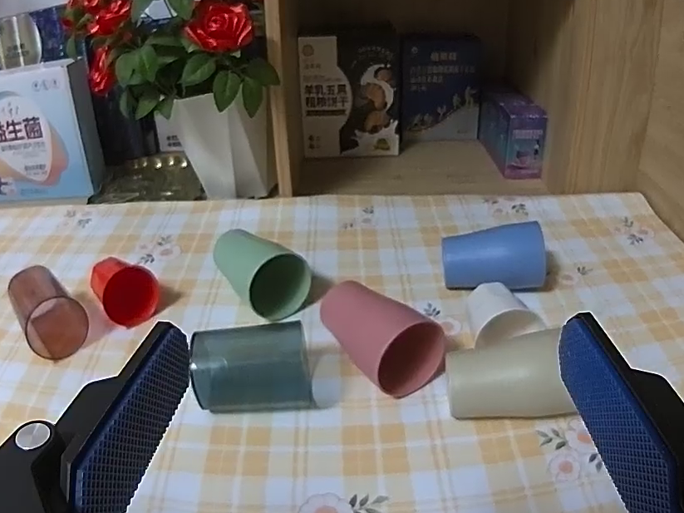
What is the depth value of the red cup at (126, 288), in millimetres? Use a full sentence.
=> The red cup at (126, 288) appears at a camera distance of 479 millimetres.
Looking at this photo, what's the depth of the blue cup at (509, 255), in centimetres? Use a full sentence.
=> The blue cup at (509, 255) has a depth from the camera of 50.8 centimetres.
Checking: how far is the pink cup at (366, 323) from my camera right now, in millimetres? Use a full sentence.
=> The estimated depth of the pink cup at (366, 323) from the camera is 404 millimetres.
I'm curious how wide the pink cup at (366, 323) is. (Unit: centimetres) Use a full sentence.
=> To grasp the pink cup at (366, 323), the gripper must open about 6.2 centimetres.
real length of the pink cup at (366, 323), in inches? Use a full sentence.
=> The estimate for the length of the pink cup at (366, 323) is 4.7 inches.
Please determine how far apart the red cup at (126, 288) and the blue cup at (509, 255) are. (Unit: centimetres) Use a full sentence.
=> The 3D distance between the red cup at (126, 288) and the blue cup at (509, 255) comes to 39.4 centimetres.
